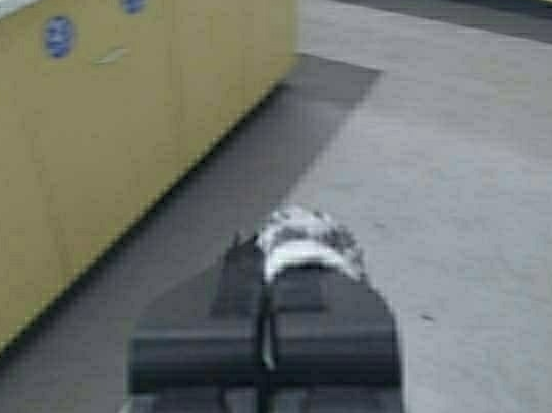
point (261,67) depth value - 2.4 meters
point (369,264) depth value - 1.9 meters
point (370,134) depth value - 2.5 meters
point (194,156) depth value - 2.2 meters
